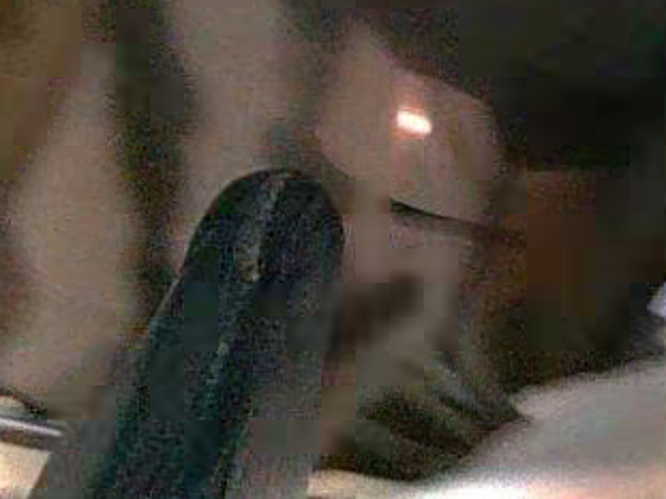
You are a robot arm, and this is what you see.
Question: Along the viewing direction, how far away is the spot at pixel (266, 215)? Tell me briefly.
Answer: Depth: 3.3 inches.

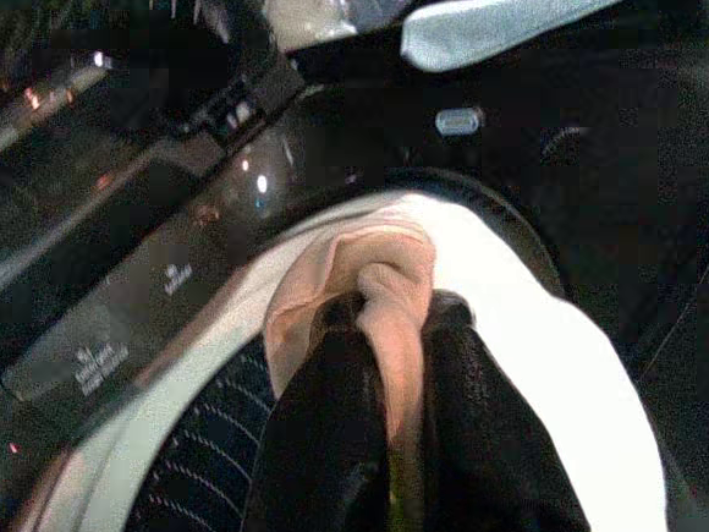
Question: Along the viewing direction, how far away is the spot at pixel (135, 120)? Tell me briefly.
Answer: Depth: 13.1 inches.

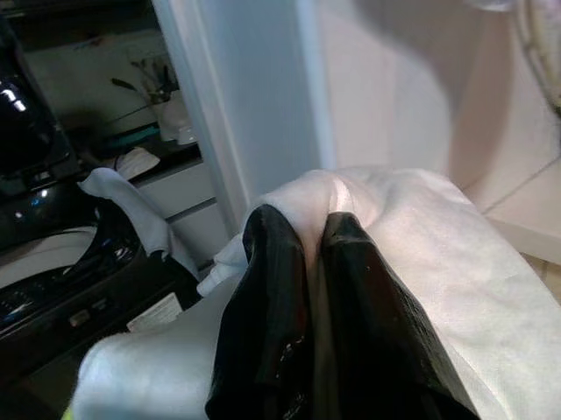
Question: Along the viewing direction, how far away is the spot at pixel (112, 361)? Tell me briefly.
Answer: Depth: 2.8 inches.

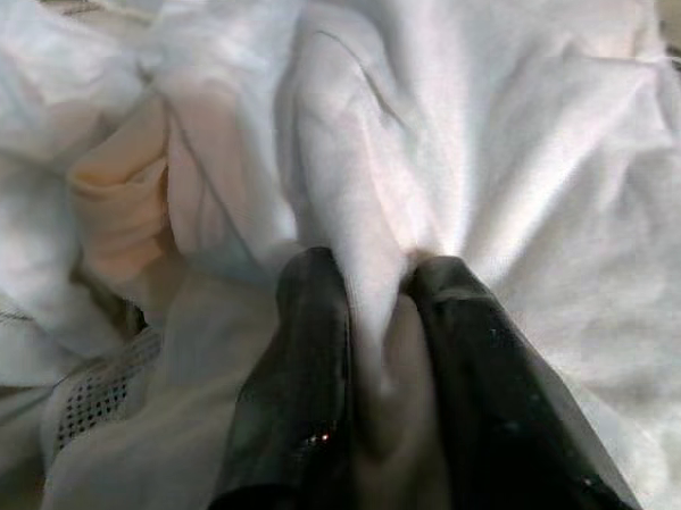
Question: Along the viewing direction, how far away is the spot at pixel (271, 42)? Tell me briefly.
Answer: Depth: 5.0 inches.

